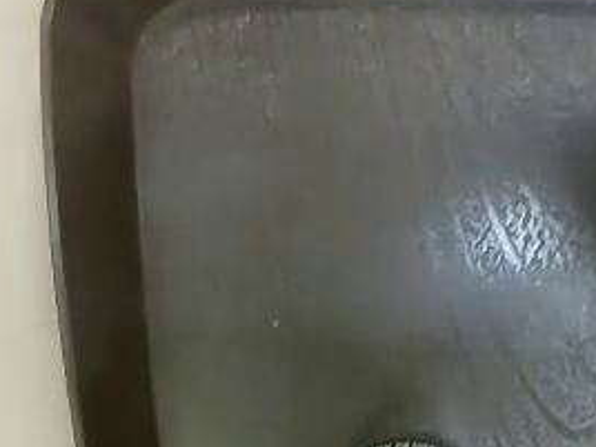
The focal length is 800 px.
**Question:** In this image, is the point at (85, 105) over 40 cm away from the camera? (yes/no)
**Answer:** No

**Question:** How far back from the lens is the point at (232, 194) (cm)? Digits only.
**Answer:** 23.6

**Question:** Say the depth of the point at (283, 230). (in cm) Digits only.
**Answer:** 23.6

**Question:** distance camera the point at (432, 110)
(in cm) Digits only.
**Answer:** 22.8

